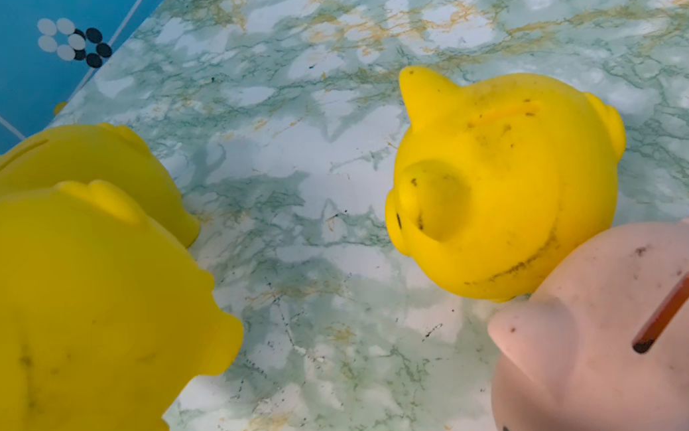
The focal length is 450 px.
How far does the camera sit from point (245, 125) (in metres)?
0.45

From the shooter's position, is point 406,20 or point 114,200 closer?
point 114,200

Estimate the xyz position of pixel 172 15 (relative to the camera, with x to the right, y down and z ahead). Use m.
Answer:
(-0.191, -0.222, 0.636)

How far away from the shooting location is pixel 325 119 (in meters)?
0.40

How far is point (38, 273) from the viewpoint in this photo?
193 millimetres

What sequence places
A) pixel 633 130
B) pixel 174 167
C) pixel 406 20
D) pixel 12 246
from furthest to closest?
pixel 174 167 → pixel 406 20 → pixel 633 130 → pixel 12 246

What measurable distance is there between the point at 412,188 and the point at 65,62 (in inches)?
25.56

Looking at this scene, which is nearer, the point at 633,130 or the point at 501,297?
the point at 501,297

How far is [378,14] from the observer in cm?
44.5

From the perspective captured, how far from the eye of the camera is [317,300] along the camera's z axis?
307 mm

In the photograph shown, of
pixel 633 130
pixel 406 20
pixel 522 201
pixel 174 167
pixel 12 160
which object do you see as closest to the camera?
pixel 522 201

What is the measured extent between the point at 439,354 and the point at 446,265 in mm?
74

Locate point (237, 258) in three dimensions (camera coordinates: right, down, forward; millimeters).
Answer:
(-72, 30, 362)

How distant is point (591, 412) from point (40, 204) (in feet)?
0.68

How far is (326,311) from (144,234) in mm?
118

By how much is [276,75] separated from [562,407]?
1.343 feet

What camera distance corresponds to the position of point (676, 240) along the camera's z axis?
125 mm

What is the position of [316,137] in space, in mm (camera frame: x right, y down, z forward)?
(-17, -59, 392)

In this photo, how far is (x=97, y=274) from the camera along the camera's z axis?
0.656ft

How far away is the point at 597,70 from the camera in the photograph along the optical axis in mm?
288

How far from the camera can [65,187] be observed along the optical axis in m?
0.22

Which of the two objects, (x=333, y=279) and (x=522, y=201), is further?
(x=333, y=279)

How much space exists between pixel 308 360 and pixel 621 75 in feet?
0.90
